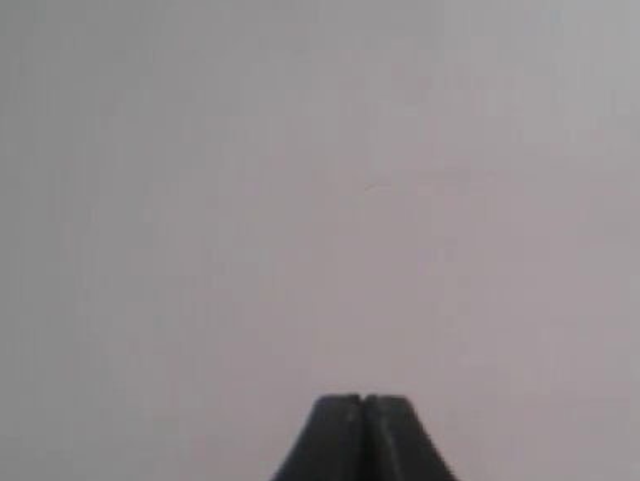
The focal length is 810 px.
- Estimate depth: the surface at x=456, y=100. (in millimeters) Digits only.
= 675
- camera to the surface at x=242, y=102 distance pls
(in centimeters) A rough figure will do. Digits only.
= 66
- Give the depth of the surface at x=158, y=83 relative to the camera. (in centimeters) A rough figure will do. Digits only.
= 65
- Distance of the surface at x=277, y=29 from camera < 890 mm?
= Yes
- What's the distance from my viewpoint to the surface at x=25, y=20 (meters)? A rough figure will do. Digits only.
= 0.63
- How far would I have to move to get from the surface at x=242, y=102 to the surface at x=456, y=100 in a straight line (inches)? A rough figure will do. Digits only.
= 7
